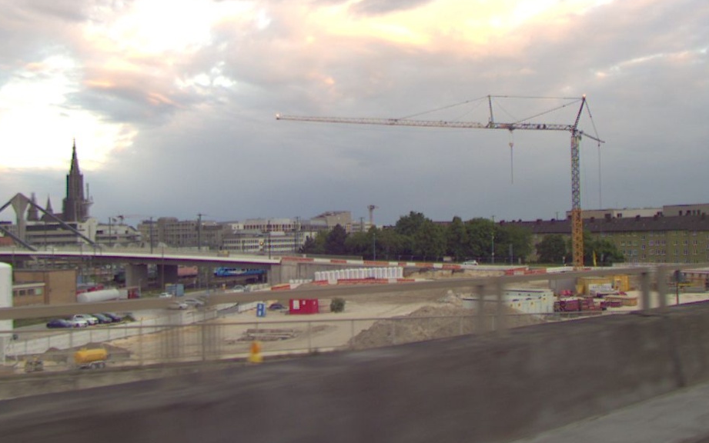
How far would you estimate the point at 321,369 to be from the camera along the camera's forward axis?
66.1 ft

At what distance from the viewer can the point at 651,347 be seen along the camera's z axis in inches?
247

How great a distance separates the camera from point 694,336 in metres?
6.84

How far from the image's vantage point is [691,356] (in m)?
6.71

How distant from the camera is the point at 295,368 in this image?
19527 mm

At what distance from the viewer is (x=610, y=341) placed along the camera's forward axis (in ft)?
19.2

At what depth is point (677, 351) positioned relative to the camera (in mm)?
6557

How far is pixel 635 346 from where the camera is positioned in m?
6.08

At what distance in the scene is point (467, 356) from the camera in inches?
980
